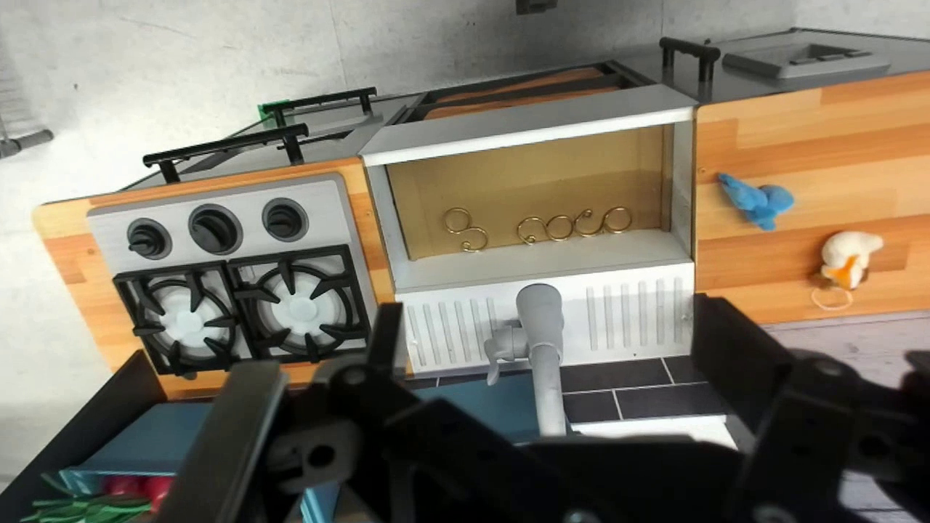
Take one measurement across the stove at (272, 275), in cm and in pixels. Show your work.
Actual size ≈ 29.1 cm
Opposite edges: (121, 298), (365, 261)
Apparent size = √((365 − 121)² + (298 − 261)²) = 247 px
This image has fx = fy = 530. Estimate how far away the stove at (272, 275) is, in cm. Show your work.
Depth = focal length × actual size ÷ apparent size = 530 × 29.1 ÷ 247 = 62.4 cm
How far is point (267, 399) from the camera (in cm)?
10.3
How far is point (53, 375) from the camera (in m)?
1.566
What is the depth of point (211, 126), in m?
1.200
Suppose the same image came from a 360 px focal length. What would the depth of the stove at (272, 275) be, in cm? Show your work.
Depth = focal length × actual size ÷ apparent size = 360 × 29.1 ÷ 247 = 42.4 cm
